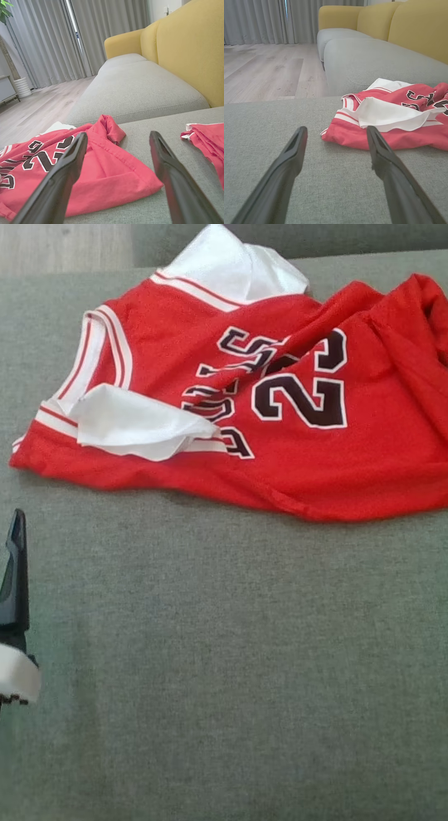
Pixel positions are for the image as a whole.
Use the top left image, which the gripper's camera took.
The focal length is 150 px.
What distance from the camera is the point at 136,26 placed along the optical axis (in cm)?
318.3

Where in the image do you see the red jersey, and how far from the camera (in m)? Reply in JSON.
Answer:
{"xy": [109, 168], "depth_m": 0.221}

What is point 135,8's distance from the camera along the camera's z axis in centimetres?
306.6

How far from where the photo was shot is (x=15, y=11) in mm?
3222

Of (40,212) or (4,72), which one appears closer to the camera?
(40,212)

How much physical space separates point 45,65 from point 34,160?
12.279 ft

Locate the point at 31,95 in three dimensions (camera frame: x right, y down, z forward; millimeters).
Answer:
(-1614, -336, 3155)

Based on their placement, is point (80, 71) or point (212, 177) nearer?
point (212, 177)

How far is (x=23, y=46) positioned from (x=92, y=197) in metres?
4.081

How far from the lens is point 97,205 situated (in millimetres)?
178

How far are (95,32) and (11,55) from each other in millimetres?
1787

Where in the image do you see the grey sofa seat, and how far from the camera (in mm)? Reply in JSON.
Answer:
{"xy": [135, 90], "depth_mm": 652}

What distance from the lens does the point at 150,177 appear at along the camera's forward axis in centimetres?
18.9

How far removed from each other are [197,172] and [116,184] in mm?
113

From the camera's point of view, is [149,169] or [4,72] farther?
[4,72]

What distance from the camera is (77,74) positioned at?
3.615 metres

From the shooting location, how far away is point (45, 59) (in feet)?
11.609

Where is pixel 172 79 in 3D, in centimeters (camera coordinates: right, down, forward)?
(27.7, -14.7, 71.1)

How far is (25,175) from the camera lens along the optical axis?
0.851 feet
